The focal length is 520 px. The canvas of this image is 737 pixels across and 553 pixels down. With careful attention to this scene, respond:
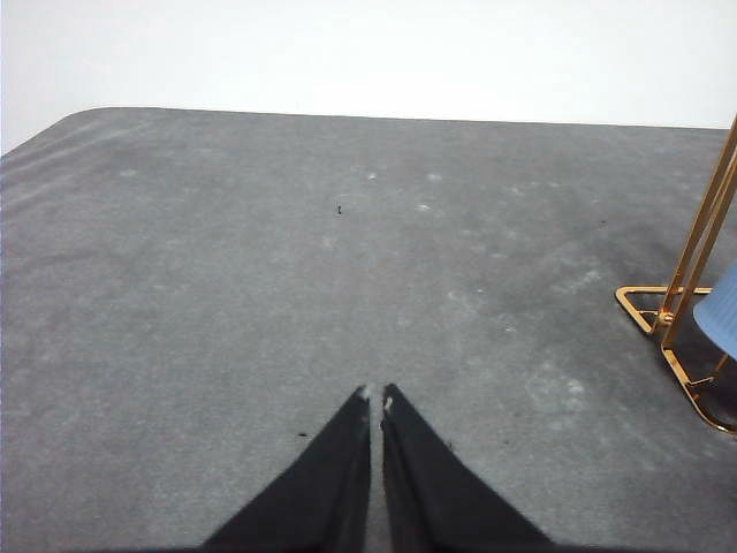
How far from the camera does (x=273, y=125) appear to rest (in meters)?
0.673

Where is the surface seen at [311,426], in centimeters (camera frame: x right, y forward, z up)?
(-3.3, 26.6, -7.6)

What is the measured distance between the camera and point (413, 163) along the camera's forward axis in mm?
580

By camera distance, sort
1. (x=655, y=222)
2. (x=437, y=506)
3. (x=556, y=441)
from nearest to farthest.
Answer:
1. (x=437, y=506)
2. (x=556, y=441)
3. (x=655, y=222)

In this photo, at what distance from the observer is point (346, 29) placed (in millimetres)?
656

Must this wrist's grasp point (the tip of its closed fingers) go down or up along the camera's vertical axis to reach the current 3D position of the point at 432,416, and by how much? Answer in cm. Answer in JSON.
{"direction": "down", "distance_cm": 4.3}

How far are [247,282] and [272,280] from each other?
0.018 m

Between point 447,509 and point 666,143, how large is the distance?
0.715m

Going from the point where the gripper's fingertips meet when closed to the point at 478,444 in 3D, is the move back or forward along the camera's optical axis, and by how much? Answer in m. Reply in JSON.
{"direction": "forward", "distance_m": 0.137}

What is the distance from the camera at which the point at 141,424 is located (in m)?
0.264

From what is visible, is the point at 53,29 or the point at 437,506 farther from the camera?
the point at 53,29

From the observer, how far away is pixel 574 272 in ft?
1.309

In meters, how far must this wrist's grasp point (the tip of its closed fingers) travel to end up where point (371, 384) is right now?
0.172

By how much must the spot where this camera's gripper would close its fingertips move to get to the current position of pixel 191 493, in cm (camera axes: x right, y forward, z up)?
(-8.3, 11.0, -6.6)

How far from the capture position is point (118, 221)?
1.453 ft

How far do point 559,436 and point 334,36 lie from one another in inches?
22.42

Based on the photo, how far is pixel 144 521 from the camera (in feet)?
0.726

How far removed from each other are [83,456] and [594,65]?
0.702 meters

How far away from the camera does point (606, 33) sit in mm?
660

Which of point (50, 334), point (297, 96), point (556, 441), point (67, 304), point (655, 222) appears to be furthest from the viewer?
point (297, 96)

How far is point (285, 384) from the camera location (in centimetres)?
29.1

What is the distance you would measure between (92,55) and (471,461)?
69.6 cm

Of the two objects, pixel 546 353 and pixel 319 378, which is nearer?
pixel 319 378

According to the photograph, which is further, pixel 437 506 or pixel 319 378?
pixel 319 378

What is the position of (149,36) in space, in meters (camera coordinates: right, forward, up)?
(-0.287, 0.661, 0.303)

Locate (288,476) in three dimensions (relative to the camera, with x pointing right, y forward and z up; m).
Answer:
(-0.014, 0.083, -0.032)

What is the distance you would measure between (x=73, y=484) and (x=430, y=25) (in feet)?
2.025
